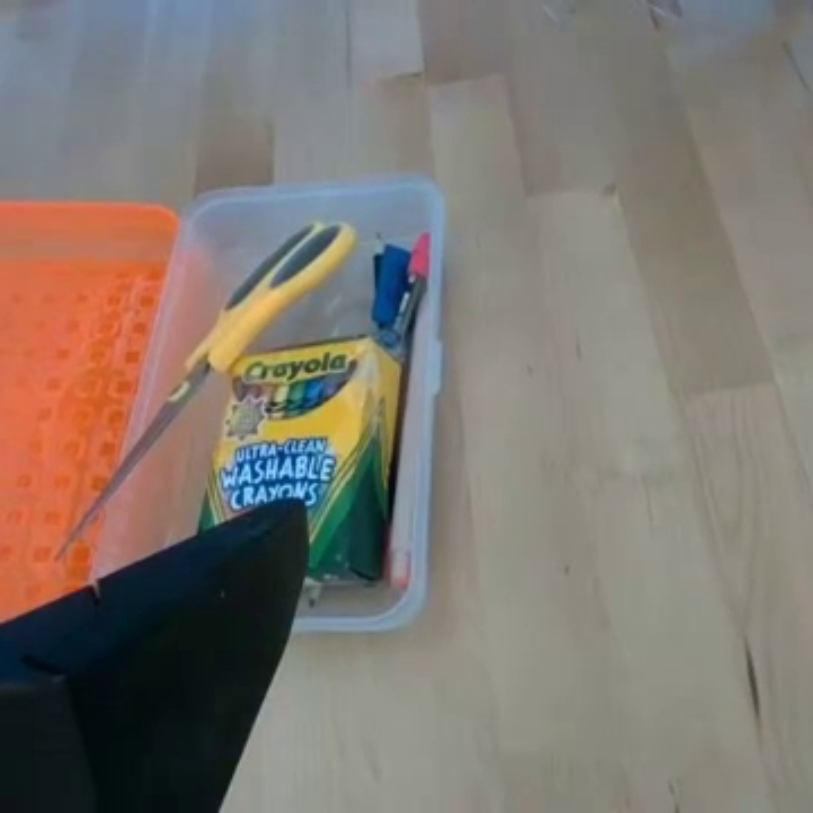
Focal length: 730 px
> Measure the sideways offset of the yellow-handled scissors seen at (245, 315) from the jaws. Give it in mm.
left: 134 millimetres
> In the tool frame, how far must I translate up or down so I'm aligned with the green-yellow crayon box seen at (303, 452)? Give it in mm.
down: 58 millimetres
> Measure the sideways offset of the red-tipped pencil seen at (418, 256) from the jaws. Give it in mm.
left: 55 millimetres
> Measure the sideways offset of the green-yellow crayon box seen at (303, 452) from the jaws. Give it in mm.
left: 93 millimetres
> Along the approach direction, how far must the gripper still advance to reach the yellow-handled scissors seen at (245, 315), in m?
0.237 metres
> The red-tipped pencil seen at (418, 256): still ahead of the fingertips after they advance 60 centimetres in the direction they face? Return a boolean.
false
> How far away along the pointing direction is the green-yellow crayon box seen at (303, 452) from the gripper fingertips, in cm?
17.1 centimetres
